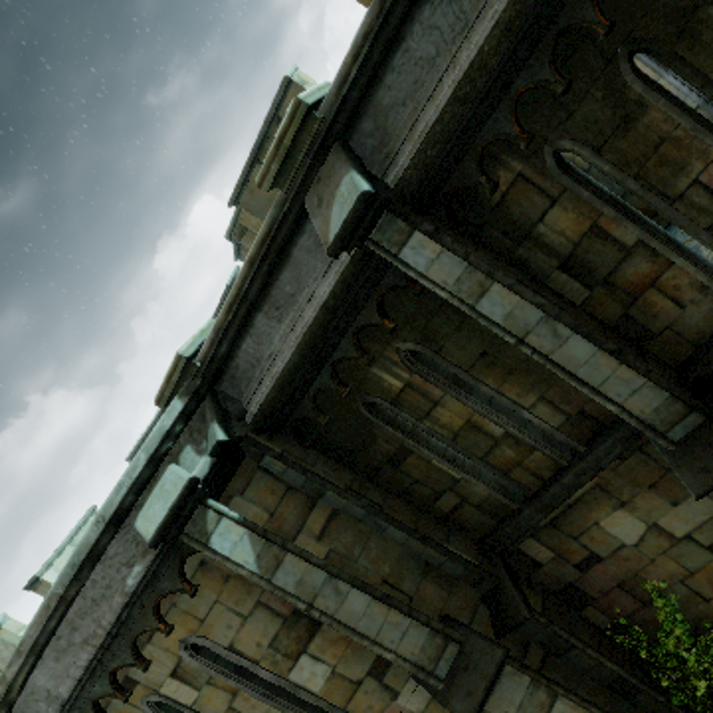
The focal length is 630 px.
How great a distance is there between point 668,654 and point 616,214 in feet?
20.8

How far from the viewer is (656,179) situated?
5.65 meters

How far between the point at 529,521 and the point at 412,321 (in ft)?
10.3

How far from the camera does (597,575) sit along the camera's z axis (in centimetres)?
823

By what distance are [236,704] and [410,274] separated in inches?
235

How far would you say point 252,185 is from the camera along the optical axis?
10.6m

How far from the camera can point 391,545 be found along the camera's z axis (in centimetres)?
844

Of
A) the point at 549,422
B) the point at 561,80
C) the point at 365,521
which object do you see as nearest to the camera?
the point at 561,80

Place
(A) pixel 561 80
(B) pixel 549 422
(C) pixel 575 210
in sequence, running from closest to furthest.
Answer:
(A) pixel 561 80
(C) pixel 575 210
(B) pixel 549 422

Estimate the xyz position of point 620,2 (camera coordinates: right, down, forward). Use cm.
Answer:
(215, -285, 504)

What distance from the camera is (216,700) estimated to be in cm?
817

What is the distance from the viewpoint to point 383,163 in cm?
611

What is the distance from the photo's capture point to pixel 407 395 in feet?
25.1

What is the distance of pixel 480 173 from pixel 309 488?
4539 mm

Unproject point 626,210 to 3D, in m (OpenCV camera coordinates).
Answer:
(2.57, -1.38, 5.88)

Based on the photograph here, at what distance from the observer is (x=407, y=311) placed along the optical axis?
705cm

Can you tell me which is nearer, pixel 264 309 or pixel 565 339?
pixel 565 339

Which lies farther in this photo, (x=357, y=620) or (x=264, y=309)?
(x=357, y=620)

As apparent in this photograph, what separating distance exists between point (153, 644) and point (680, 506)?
6.69m

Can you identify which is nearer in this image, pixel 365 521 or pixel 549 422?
pixel 549 422

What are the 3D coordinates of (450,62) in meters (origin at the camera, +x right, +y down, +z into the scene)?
(0.82, -2.52, 5.43)

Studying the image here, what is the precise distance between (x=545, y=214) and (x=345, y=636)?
18.9ft

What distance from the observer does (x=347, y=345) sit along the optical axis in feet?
24.4
